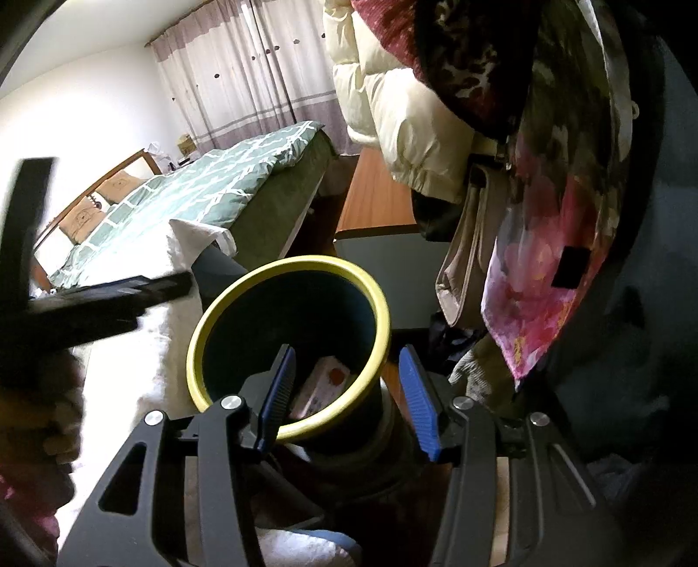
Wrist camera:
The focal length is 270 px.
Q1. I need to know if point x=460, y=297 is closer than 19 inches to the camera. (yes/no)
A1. Yes

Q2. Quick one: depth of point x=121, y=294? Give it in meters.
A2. Approximately 0.097 meters

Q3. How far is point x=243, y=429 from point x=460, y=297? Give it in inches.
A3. Approximately 10.2 inches

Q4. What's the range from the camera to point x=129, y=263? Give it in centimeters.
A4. Approximately 37.4 centimeters

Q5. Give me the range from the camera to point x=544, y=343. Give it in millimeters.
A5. Approximately 143 millimeters

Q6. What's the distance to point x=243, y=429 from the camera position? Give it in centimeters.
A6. Approximately 6.6 centimeters

